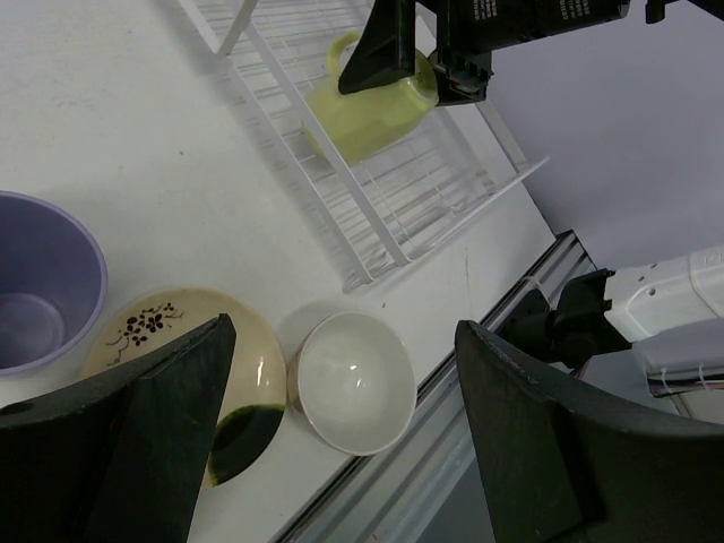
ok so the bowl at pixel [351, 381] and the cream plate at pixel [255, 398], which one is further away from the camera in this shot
the bowl
